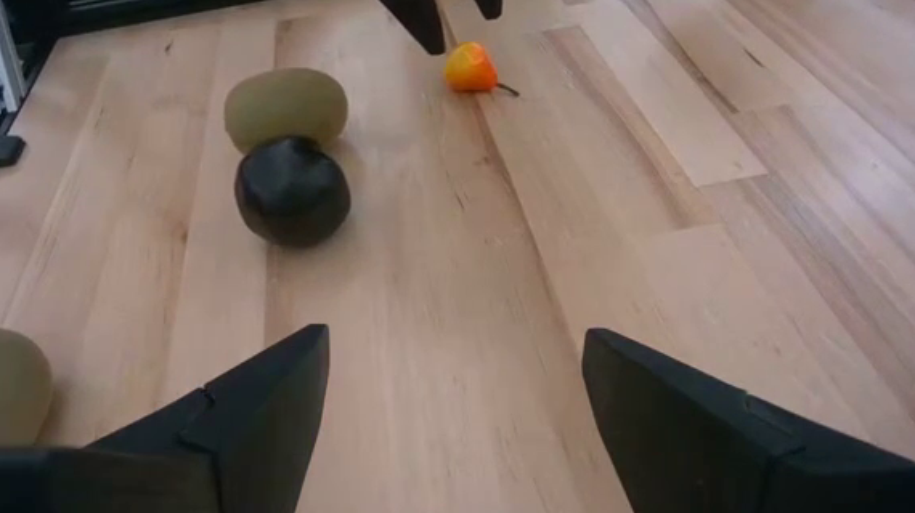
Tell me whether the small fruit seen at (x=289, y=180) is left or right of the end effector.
Left!
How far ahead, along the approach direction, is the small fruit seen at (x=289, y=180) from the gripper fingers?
Around 14.9 centimeters forward.
